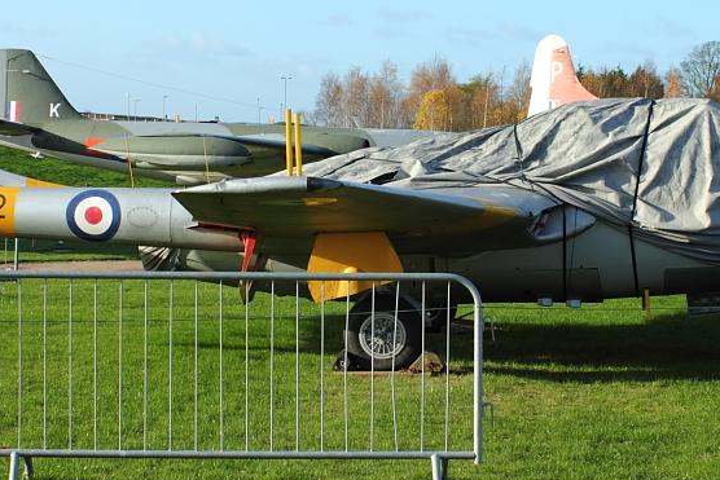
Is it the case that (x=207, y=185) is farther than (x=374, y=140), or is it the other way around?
(x=374, y=140)

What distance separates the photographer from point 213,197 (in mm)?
9509

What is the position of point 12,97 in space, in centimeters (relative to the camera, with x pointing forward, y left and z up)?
(3045, 949, 389)

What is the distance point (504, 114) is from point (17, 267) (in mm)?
45937

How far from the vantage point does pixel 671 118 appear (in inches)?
432

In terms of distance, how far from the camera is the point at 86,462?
714 cm

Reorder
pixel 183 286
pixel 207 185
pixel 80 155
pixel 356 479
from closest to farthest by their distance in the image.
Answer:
pixel 356 479 < pixel 207 185 < pixel 183 286 < pixel 80 155

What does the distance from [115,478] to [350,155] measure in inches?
270

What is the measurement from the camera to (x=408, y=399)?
30.5 ft

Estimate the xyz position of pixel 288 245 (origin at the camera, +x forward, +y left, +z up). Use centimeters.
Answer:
(1132, 72, -5)

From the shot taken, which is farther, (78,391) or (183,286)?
(183,286)

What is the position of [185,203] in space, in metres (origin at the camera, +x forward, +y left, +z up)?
(9.99, 1.55, 0.32)

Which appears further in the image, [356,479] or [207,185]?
[207,185]

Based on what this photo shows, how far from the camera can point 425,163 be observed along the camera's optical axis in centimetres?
1191

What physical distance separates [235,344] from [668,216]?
15.3ft

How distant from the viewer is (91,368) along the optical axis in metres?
10.4

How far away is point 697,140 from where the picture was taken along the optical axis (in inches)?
424

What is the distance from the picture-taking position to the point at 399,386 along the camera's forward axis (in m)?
9.97

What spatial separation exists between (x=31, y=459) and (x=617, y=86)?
65.4m

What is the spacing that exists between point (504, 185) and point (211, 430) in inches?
178

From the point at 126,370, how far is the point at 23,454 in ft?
12.9

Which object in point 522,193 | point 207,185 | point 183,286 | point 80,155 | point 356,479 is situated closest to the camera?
point 356,479

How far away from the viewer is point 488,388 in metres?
10.1
